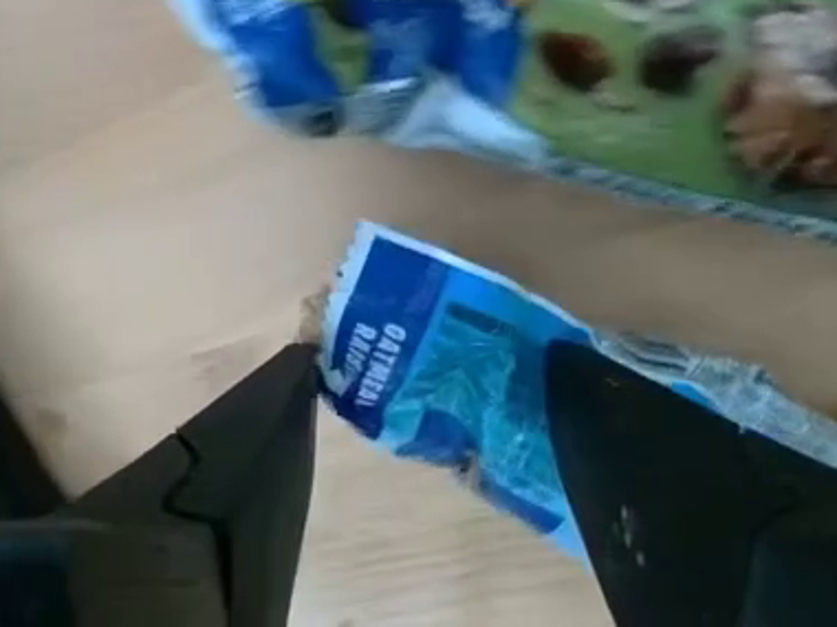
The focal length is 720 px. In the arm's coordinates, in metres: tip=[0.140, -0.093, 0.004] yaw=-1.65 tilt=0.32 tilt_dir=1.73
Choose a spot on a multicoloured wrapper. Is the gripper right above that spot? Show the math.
Multicoloured wrapper: pixel (686, 56)
Spot straight below the gripper: (426, 362)
Offset right in the picture ≈ 0.029 m
Offset up in the picture ≈ 0.046 m
Picture right, in the arm's axes = (cos(yaw), sin(yaw)) = (cos(-1.65), sin(-1.65)) = (-0.079, -0.997)
Picture up, in the arm's axes = (-sin(yaw), cos(yaw)) = (0.997, -0.079)
Move = offset right · picture right + offset up · picture up = 0.029 · (-0.079, -0.997) + 0.046 · (0.997, -0.079) = (0.044, -0.033) m
Goal = tip + move = (0.140, -0.093) + (0.044, -0.033) = (0.184, -0.126) m
Distance to move = √(0.044² + (-0.033)²) = 0.055 m
Lined up (within 0.02 m)? 0.055 ≥ 0.02, so no
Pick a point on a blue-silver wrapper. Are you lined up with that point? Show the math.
Blue-silver wrapper: pixel (454, 364)
Spot straight below the gripper: (426, 362)
Offset right in the picture ≈ 0.006 m
Offset up in the picture ≈ 0.004 m
Picture right, in the arm's axes = (cos(yaw), sin(yaw)) = (cos(-1.65), sin(-1.65)) = (-0.079, -0.997)
Picture up, in the arm's axes = (-sin(yaw), cos(yaw)) = (0.997, -0.079)
Move = offset right · picture right + offset up · picture up = 0.006 · (-0.079, -0.997) + 0.004 · (0.997, -0.079) = (0.004, -0.006) m
Goal = tip + move = (0.140, -0.093) + (0.004, -0.006) = (0.144, -0.099) m
Distance to move = √(0.004² + (-0.006)²) = 0.007 m
Lined up (within 0.02 m)? 0.007 < 0.02, so yes
